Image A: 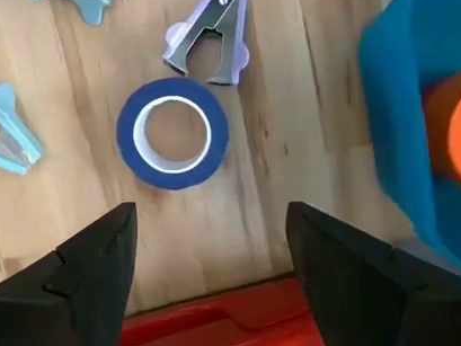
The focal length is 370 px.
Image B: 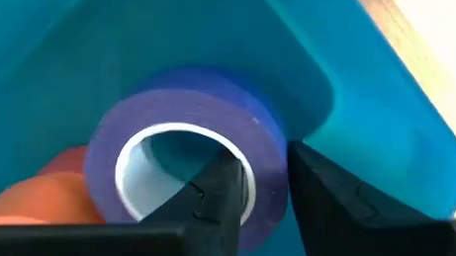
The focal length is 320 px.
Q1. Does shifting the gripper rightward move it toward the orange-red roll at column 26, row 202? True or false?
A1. false

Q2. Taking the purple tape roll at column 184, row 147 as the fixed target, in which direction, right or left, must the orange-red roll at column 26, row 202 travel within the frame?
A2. right

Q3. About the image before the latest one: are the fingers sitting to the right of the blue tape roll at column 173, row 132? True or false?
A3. true

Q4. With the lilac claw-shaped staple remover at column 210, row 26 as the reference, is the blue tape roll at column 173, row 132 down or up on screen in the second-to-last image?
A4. down

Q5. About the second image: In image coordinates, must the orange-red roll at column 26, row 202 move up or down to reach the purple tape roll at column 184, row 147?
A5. up

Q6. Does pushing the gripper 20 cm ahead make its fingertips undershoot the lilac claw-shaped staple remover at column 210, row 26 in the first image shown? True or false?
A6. false

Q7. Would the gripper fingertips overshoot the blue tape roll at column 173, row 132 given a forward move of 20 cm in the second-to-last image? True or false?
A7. true

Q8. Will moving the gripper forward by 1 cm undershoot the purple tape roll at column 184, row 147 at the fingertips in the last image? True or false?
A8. true

